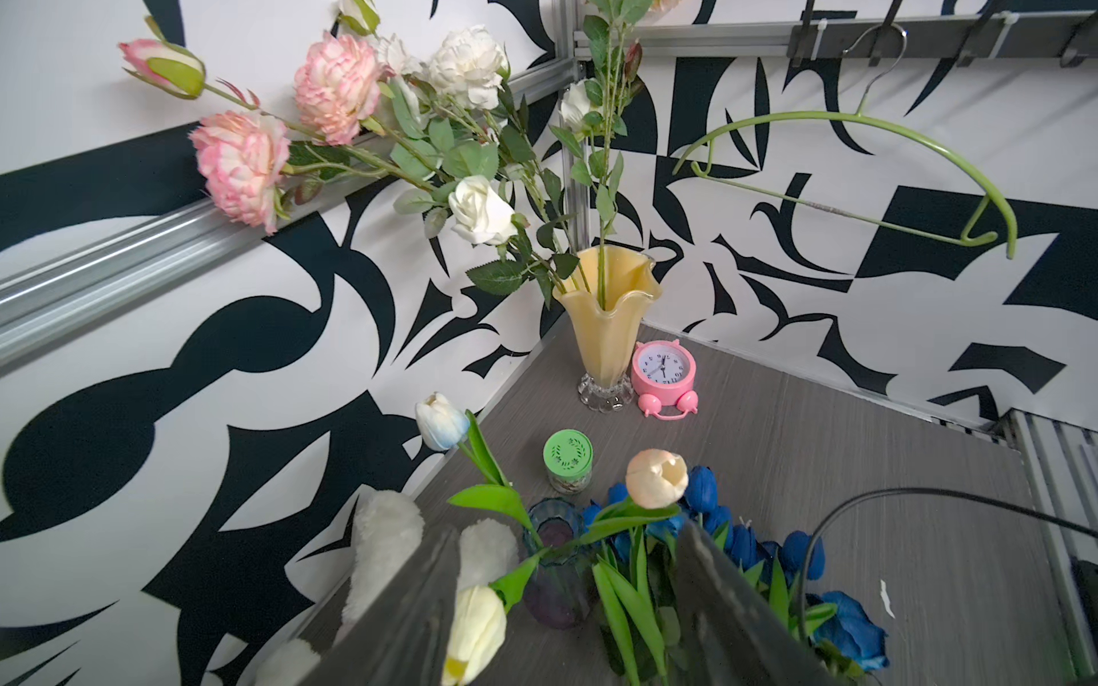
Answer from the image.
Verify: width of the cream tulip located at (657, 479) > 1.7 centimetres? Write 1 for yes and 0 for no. 1
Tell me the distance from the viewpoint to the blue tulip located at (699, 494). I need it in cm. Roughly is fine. 41 centimetres.
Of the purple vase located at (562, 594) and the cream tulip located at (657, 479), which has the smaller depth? The cream tulip.
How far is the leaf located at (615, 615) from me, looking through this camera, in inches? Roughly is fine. 15 inches.
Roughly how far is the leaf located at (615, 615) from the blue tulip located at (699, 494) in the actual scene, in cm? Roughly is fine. 14 centimetres.
